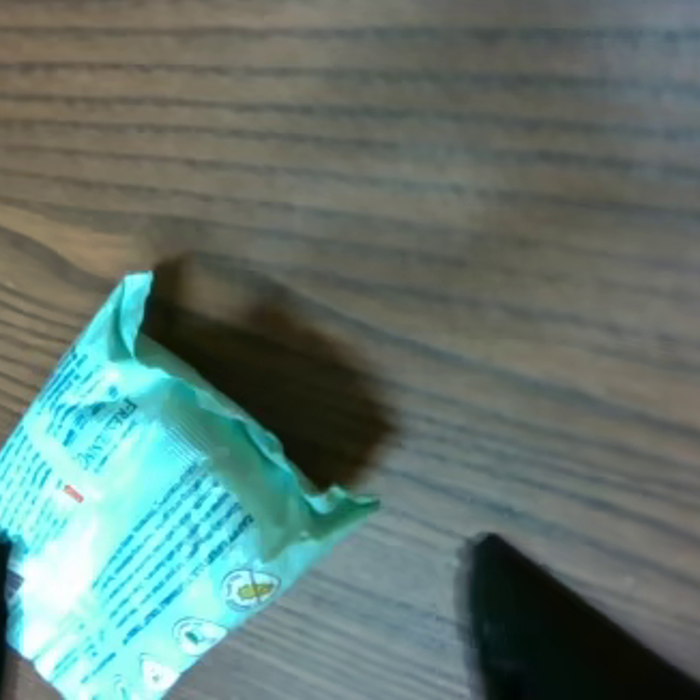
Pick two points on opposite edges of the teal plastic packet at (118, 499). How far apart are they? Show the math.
Actual span ≈ 6.6 cm
Edge pixels: (31, 411), (242, 624)
Span in the image = √((242 - 31)² + (624 - 411)²) = 300 px
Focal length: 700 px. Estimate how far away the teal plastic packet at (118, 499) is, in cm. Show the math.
Distance from the camera = focal length · actual span / span in the image = 700 · 6.6 / 300 = 15.4 cm
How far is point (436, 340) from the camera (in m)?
0.149
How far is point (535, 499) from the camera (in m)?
0.150
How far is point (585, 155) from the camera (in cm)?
13.0
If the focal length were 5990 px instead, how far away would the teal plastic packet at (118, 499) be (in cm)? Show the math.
Distance from the camera = focal length · actual span / span in the image = 5990 · 6.6 / 300 = 131.8 cm
